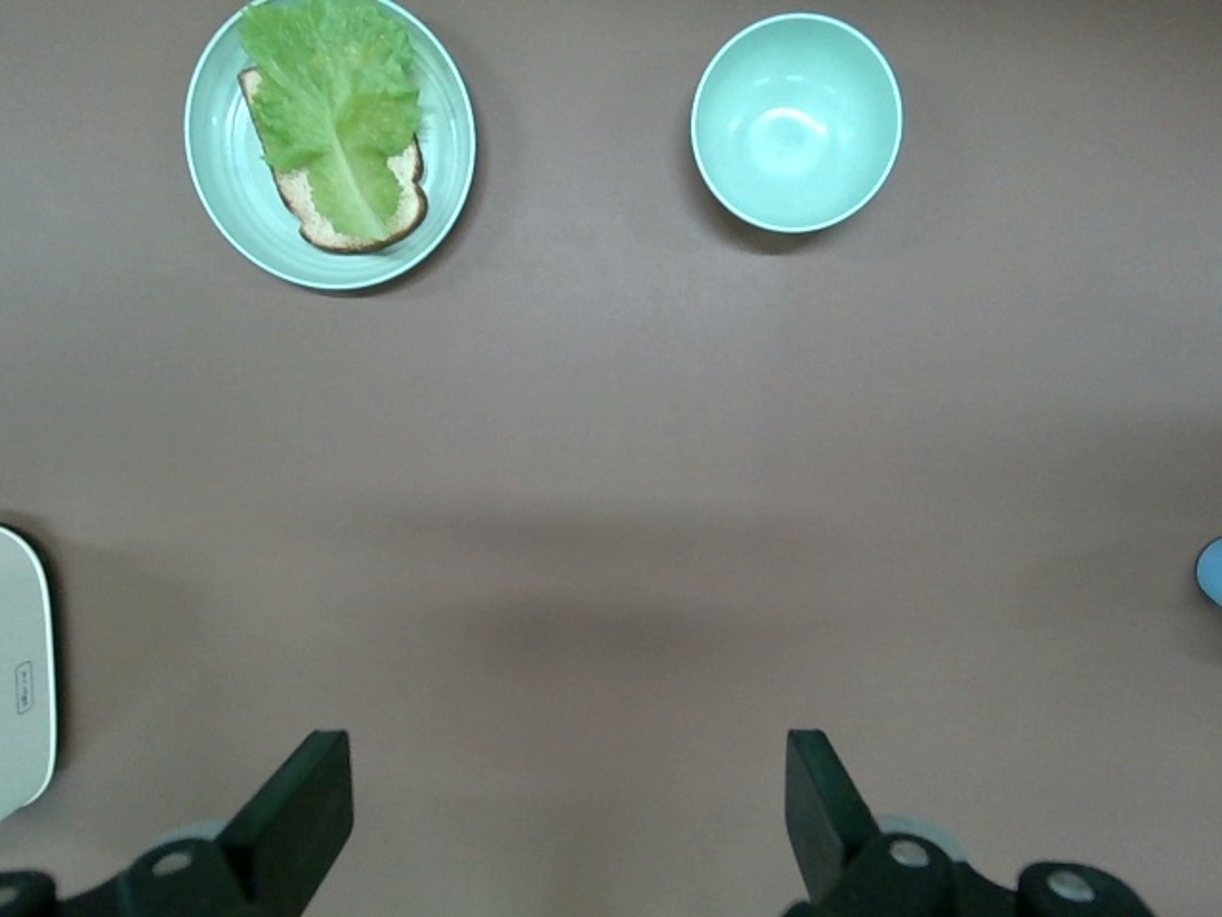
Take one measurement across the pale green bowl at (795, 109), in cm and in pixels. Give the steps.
Real size ≈ 13.6 cm
Edge pixels: (692, 123), (902, 123)
Size in the image = 902 - 692 = 210 px
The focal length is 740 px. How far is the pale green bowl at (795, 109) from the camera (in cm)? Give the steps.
Depth = focal length · real size / size in the image = 740 · 13.6 / 210 = 47.9 cm
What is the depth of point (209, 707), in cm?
59.4
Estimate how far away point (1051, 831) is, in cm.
60.1
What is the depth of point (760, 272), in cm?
53.9
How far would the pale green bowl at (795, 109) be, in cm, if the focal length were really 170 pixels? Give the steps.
Depth = focal length · real size / size in the image = 170 · 13.6 / 210 = 11.0 cm
